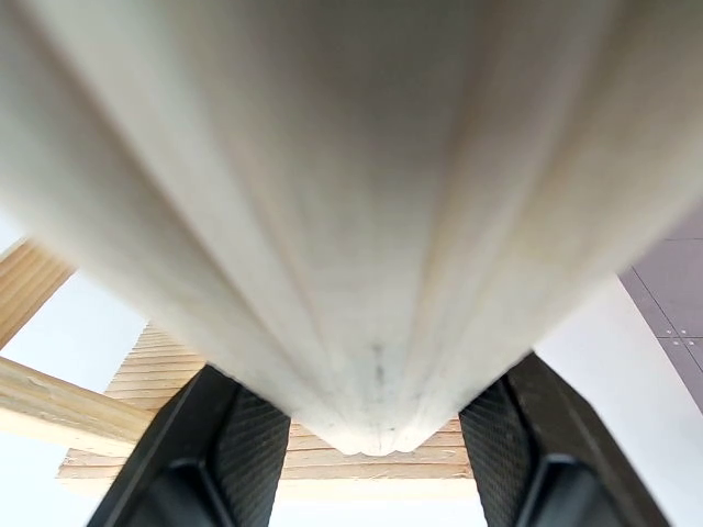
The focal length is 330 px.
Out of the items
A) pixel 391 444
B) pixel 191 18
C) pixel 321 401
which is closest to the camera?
pixel 191 18

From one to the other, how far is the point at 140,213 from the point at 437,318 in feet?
0.134

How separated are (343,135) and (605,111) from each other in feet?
0.087

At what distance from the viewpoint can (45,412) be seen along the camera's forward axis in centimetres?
13.3

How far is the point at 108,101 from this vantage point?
0.033m

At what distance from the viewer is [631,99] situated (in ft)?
0.109

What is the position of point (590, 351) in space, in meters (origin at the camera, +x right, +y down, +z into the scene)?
(0.155, 0.045, 0.225)

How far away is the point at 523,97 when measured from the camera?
0.105ft

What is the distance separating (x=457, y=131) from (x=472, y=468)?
0.075m

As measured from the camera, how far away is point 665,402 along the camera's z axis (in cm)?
19.7

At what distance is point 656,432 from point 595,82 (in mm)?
234

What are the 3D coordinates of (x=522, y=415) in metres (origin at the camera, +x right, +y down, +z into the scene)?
(0.028, 0.023, 0.057)

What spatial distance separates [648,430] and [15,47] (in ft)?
0.890

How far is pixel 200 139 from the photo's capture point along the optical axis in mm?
34

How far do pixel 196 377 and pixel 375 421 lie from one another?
38 millimetres

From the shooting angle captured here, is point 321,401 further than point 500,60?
Yes

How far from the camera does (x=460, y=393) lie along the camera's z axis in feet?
0.222

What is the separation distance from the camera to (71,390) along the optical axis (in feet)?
0.475

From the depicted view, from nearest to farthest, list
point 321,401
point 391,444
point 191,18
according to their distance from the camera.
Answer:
point 191,18, point 321,401, point 391,444

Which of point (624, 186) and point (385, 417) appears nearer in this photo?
point (624, 186)

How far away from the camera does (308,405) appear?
6.9 centimetres

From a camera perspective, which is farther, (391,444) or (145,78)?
(391,444)

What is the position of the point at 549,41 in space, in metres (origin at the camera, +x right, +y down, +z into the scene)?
(0.017, -0.022, 0.030)
